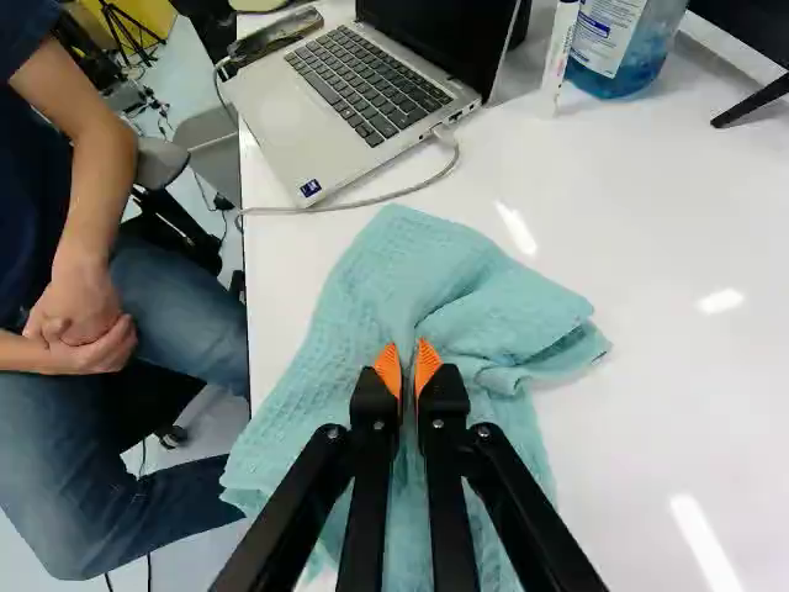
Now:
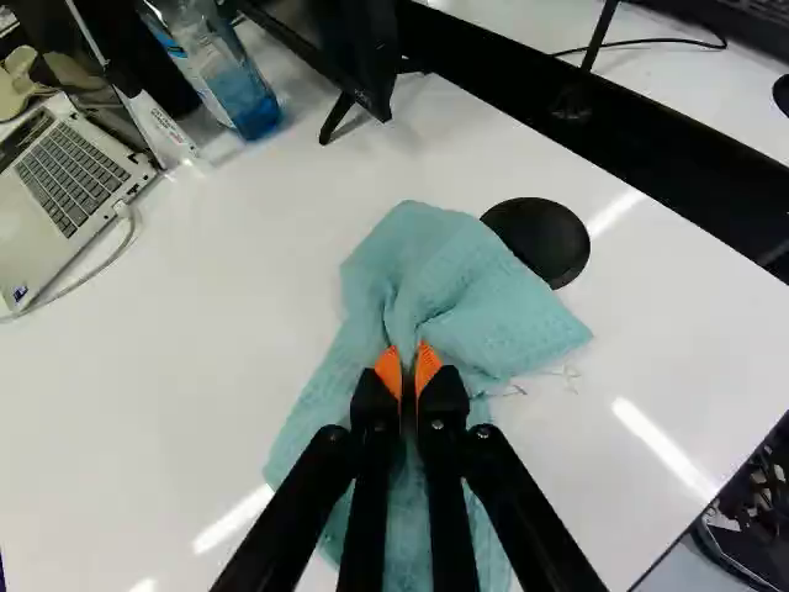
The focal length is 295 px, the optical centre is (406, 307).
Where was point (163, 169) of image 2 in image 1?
[488, 102]
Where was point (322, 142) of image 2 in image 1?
[715, 124]
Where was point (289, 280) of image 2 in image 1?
[704, 279]
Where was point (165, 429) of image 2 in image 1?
[537, 413]
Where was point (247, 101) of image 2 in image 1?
[644, 53]
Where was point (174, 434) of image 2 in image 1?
[552, 425]
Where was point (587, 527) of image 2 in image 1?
out of view
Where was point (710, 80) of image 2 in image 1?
out of view
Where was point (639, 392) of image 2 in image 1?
out of view
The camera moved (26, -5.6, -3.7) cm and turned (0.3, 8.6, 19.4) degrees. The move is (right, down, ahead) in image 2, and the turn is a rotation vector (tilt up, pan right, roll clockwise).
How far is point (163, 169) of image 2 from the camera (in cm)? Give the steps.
In image 1: (488, 102)
Lens distortion: small
With the camera's turn undone = (488, 102) rotated by (-0.3, -8.6, -19.4) degrees = (372, 99)
Shift in x = 372 − 163 = 209 px
Pixels from centre = 372 − 406 = -34 px
Depth = (focal length × move right − pixels from centre × move ahead) ÷ shift = (295 × 26 − (-34) × (-3.7)) ÷ 209 = (7670 − 125.8) ÷ 209 = 7544.2 ÷ 209 = 36.1 cm
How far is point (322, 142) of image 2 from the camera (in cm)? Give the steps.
In image 1: (715, 124)
Lens distortion: too large to triangulate
Depth ≈ 32.3 cm
